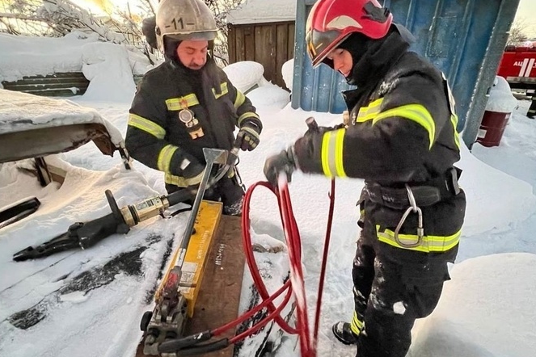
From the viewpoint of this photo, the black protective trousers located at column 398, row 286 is one thousand one hundred eighty-two millimetres away.
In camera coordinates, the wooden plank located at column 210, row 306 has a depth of one thousand one hundred sixty-four millimetres.
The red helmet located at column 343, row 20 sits one thousand ninety-four millimetres from the camera.
